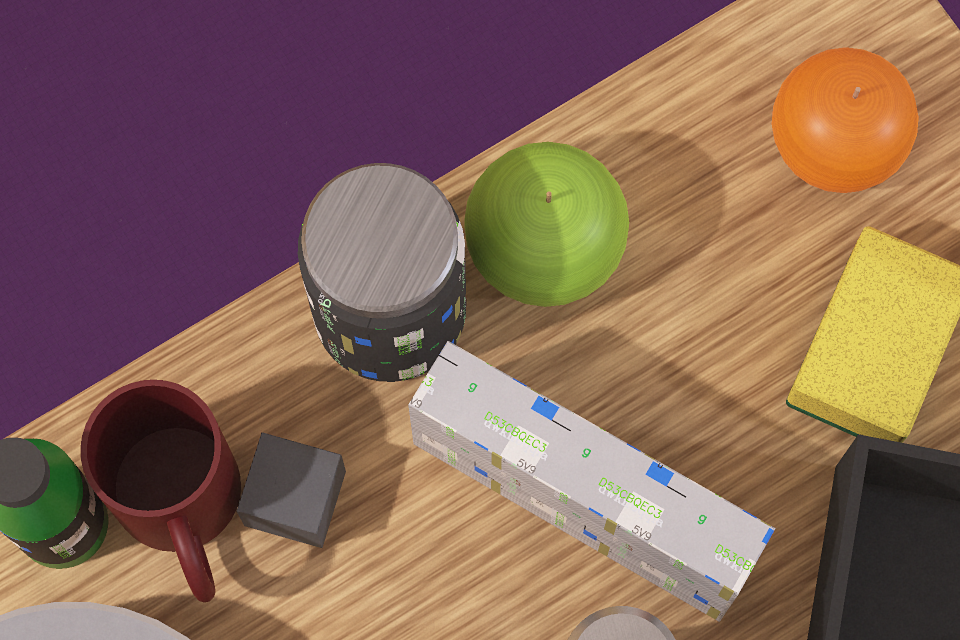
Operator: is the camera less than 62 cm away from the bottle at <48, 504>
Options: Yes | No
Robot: No
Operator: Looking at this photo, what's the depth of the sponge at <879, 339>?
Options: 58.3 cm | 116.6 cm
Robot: 116.6 cm
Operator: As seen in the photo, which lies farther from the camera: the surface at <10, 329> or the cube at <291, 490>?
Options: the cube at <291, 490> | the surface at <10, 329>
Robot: the surface at <10, 329>
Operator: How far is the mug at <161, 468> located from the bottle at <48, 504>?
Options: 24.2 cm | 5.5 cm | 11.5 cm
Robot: 11.5 cm
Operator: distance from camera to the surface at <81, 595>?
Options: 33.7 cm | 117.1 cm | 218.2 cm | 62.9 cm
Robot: 117.1 cm
